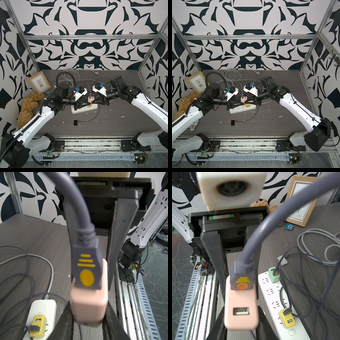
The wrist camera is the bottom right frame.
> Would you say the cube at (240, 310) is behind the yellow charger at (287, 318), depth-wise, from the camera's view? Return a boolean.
false
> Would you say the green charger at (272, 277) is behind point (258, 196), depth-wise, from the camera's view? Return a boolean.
true
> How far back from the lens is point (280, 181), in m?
0.564
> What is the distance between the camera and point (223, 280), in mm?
98
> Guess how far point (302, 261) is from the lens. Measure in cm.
43.6
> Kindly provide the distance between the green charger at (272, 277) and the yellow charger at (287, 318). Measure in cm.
11.6
